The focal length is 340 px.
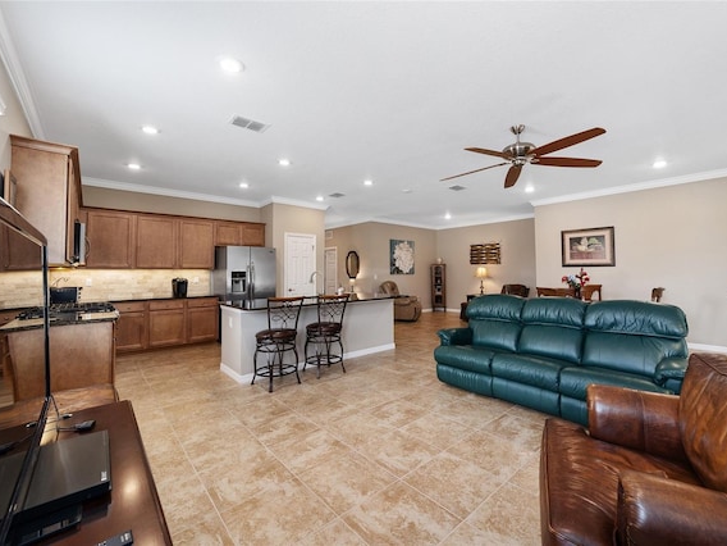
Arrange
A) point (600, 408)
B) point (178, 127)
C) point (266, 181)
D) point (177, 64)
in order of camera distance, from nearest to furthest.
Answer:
point (600, 408), point (177, 64), point (178, 127), point (266, 181)

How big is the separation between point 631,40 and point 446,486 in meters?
3.14

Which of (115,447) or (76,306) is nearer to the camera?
(115,447)

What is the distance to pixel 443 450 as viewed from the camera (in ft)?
8.06

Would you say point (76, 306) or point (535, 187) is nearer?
point (76, 306)

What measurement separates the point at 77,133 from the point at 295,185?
8.98 feet

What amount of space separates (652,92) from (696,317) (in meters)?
4.27

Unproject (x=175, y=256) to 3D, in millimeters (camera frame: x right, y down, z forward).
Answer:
(-3258, -279, 6008)

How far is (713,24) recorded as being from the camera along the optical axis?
6.63 ft

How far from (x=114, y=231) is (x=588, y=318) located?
21.7 feet

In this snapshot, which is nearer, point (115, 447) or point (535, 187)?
point (115, 447)

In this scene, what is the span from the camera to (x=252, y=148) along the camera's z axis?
4.09 m

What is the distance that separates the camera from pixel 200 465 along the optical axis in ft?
7.76

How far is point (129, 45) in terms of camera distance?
2325 mm

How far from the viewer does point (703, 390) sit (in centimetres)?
144

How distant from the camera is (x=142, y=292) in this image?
5.99m

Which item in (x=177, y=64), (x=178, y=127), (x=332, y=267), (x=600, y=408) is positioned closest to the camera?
(x=600, y=408)

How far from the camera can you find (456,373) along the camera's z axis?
3532mm

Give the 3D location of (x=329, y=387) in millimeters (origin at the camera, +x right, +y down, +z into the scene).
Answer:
(-378, 1305, 3843)

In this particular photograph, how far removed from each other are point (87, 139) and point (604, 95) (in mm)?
5260

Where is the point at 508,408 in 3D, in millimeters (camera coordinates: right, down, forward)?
(1398, 1294, 3158)

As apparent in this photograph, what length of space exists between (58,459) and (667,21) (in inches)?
143

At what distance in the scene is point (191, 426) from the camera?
9.71 feet
